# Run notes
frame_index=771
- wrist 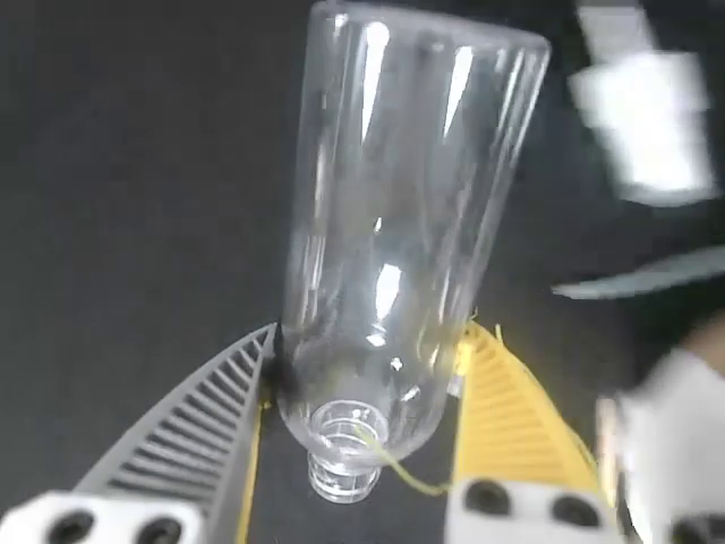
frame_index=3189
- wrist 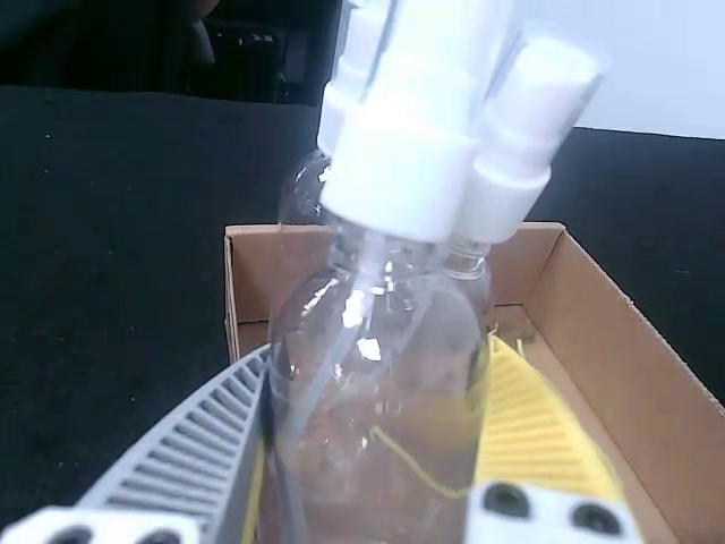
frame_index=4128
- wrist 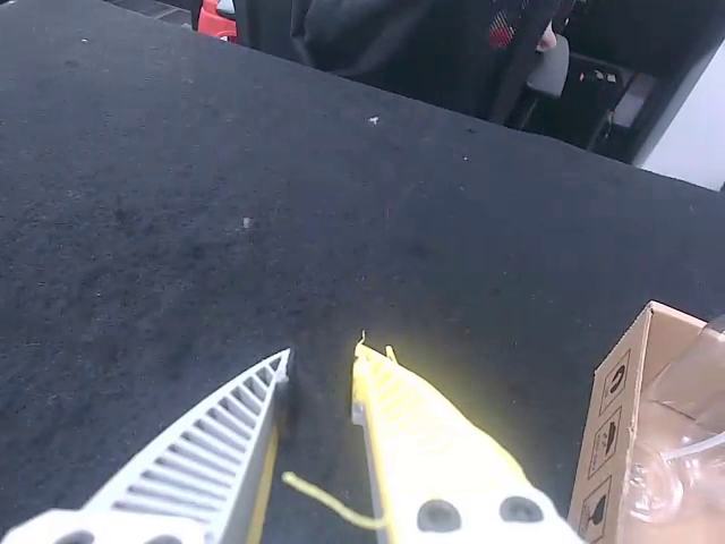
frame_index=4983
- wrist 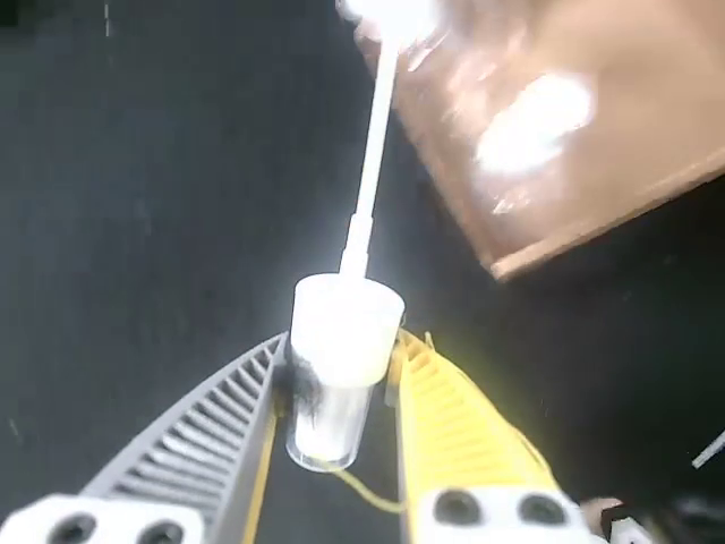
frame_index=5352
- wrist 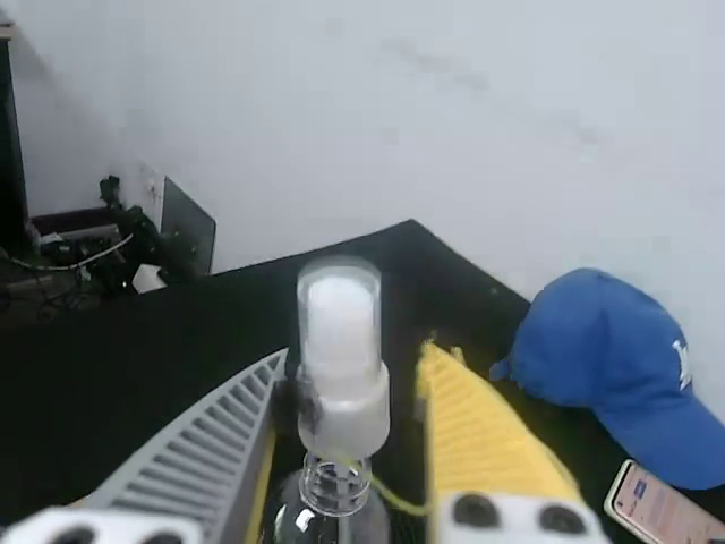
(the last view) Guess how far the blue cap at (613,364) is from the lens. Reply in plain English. The range from the camera to the blue cap at (613,364) is 0.571 m.
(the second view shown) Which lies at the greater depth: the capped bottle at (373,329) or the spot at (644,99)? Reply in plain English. Of the capped bottle at (373,329) and the spot at (644,99), the one sitting further away is the spot at (644,99).
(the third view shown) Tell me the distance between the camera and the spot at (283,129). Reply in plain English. The z-distance from the camera to the spot at (283,129) is 0.373 m.
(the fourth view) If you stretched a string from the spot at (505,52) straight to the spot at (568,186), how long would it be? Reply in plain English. Straight-line distance, the spot at (505,52) to the spot at (568,186): 0.089 m.
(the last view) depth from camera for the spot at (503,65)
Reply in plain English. The distance between the camera and the spot at (503,65) comes out to 0.694 m.
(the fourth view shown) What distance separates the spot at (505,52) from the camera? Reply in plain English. The spot at (505,52) has a depth from the camera of 0.303 m.
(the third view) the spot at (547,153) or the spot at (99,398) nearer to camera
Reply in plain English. Between the spot at (547,153) and the spot at (99,398), the one that comes first in depth is the spot at (99,398).
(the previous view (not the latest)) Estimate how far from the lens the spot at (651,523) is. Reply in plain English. The range from the camera to the spot at (651,523) is 0.250 m.
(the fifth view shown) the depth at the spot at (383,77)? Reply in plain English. The z-distance from the camera to the spot at (383,77) is 0.825 m.
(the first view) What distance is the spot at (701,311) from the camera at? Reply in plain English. The camera sees the spot at (701,311) at a depth of 0.182 m.
